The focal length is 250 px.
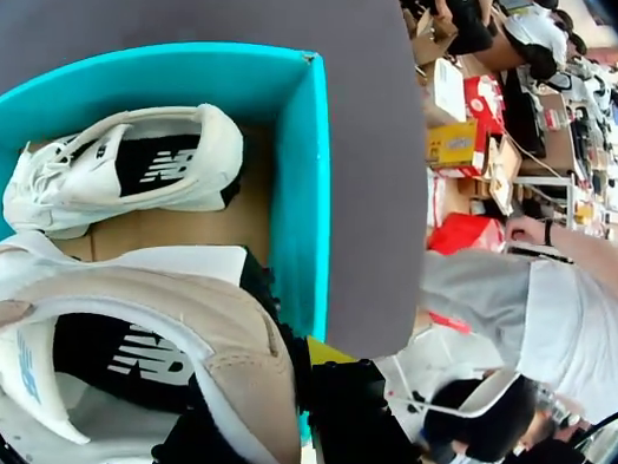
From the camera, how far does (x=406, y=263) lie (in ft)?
1.147

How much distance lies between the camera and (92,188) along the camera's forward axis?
122 mm

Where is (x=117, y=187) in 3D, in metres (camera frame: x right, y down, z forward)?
(-0.128, -0.032, 0.130)

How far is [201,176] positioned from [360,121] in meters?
0.233

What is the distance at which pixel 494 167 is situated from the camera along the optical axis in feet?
3.888

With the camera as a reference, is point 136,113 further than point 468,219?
No

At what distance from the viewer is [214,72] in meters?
0.138

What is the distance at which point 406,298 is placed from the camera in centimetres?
35.8

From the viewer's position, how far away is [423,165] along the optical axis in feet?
1.130

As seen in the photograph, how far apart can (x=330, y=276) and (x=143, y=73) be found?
0.950 ft

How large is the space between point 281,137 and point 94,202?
16.8 cm

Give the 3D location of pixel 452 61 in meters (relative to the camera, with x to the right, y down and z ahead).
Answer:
(0.891, -1.027, 1.062)

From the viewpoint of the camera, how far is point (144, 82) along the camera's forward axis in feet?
0.421

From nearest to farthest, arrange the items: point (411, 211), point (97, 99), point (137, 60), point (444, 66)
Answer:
1. point (137, 60)
2. point (97, 99)
3. point (411, 211)
4. point (444, 66)

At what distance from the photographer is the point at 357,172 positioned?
1.002ft

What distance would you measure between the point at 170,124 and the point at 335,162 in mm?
191

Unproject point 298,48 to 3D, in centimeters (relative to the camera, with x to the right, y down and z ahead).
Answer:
(-0.7, -23.9, 26.3)

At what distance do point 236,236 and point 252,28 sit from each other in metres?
0.272

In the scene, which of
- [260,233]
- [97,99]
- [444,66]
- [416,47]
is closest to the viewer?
[97,99]

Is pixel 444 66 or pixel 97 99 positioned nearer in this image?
pixel 97 99

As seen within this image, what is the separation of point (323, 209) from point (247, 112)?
143 millimetres

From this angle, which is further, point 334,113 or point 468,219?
point 468,219

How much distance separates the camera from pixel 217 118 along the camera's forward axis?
0.134 meters
